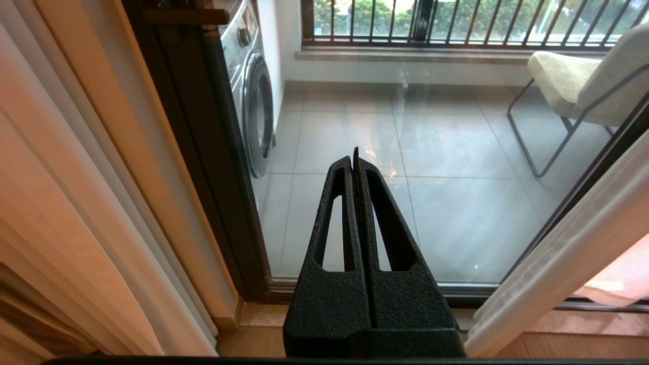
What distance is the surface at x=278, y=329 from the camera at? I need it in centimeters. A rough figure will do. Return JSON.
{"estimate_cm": 113}

